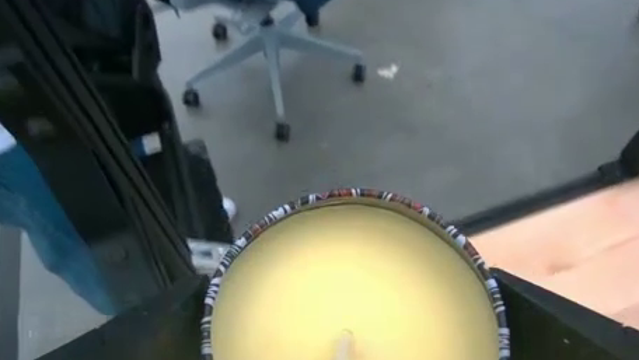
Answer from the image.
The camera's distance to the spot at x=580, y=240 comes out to 0.412 m.
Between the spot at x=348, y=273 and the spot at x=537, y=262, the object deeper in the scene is the spot at x=537, y=262.
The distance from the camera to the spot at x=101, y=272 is 0.175 m.
